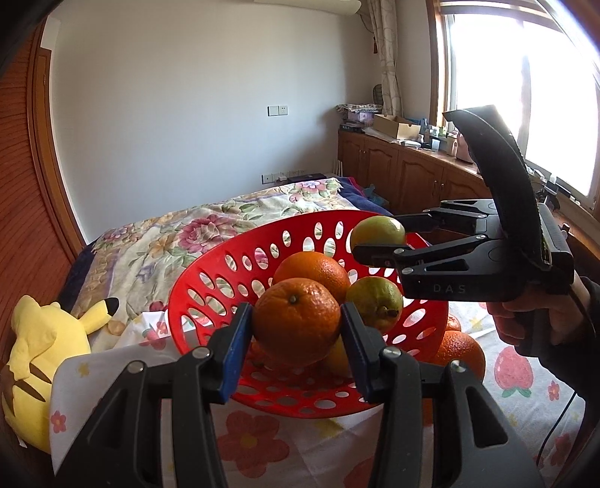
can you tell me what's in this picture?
it's a bedroom with a red basket of fruit on a flowery cloth, two black grippers handling fruit, a yellow plush toy on the left and a bed behind.
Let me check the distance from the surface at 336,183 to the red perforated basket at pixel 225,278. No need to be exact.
1144 millimeters
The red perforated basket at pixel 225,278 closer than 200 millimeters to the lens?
no
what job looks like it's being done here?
it looks like fruit is being moved into or out of a basket with two grippers.
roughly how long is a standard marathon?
about 42 km, or 26 miles
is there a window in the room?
yes, there's a bright window on the right.
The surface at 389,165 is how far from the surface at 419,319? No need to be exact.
1580 millimeters
